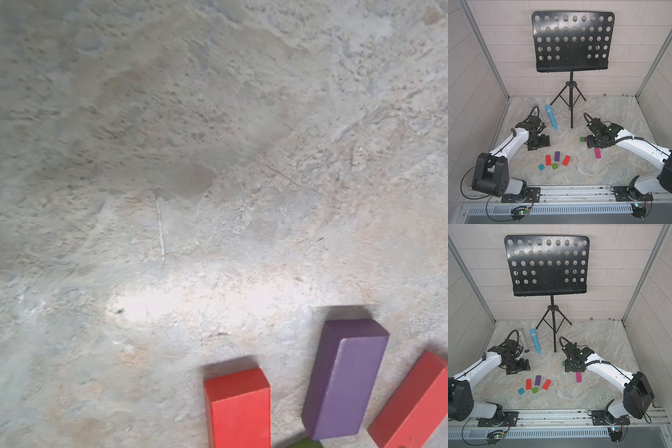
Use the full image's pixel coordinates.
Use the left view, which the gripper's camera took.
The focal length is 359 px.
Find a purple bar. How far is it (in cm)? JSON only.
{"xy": [345, 377], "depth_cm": 17.4}
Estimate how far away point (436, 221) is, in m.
0.173
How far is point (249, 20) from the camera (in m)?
0.118
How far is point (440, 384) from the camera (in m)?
0.198
